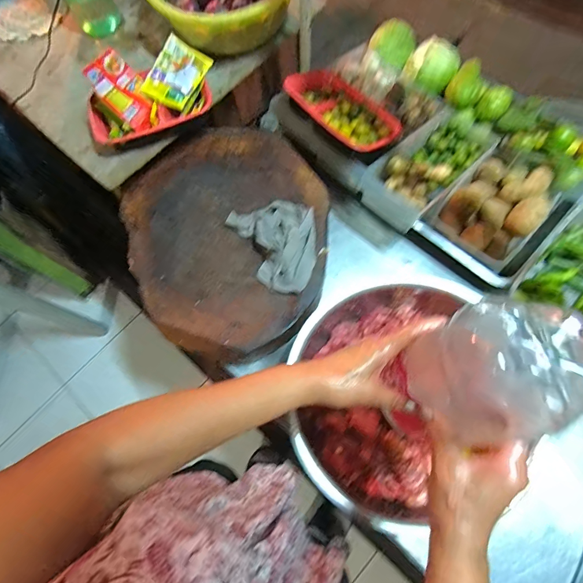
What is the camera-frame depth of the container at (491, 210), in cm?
69.8
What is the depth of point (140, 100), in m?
0.62
